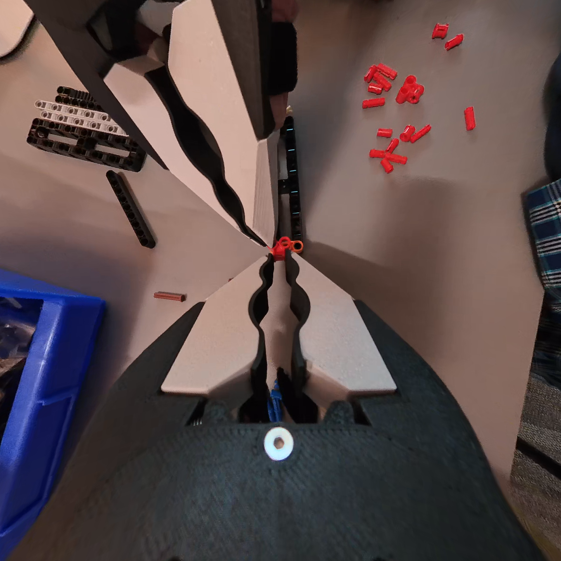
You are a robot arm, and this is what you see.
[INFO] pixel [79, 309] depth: 6 in.
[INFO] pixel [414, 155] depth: 7 in.
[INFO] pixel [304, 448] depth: 2 in.
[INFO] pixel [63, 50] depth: 4 in.
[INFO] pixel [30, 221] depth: 8 in.
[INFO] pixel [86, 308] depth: 6 in.
